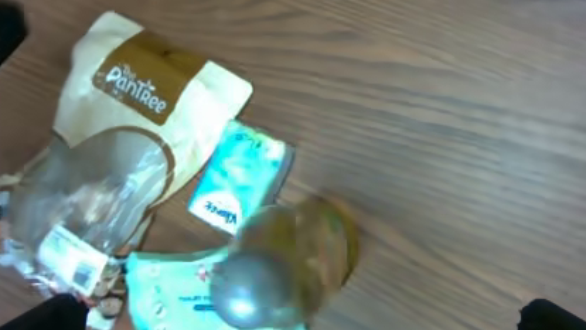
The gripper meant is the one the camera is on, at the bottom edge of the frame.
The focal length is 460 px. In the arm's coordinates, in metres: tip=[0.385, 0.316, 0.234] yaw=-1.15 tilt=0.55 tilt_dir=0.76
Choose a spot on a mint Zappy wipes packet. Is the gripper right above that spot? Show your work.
Mint Zappy wipes packet: pixel (179, 323)
Where the gripper would land: (381, 229)
Error right in the image: about -0.146 m
Error up in the image: about -0.071 m
Image right, in the arm's axes = (cos(yaw), sin(yaw)) = (cos(-1.15), sin(-1.15)) = (0.408, -0.913)
Image up, in the arm's axes = (-sin(yaw), cos(yaw)) = (0.913, 0.408)
Move = error right * image right + error up * image up = -0.146 * (0.408, -0.913) + (-0.071) * (0.913, 0.408) = (-0.124, 0.104) m
Target = tip + move = (0.385, 0.316) + (-0.124, 0.104) = (0.261, 0.420) m
Length of the move = sqrt((-0.124)^2 + 0.104^2) = 0.162 m
Lined up (within 0.02 m)? 0.162 >= 0.02, so no
